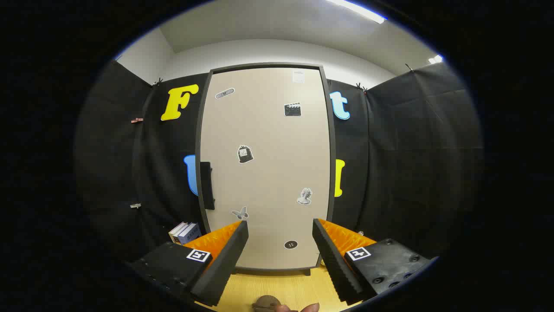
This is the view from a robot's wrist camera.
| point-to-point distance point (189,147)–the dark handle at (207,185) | 23.8 inches |
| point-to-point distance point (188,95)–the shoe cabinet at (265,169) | 37.0 inches |
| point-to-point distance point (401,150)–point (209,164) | 43.6 inches |
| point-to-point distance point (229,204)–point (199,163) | 6.1 inches |
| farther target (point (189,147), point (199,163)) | point (189,147) |
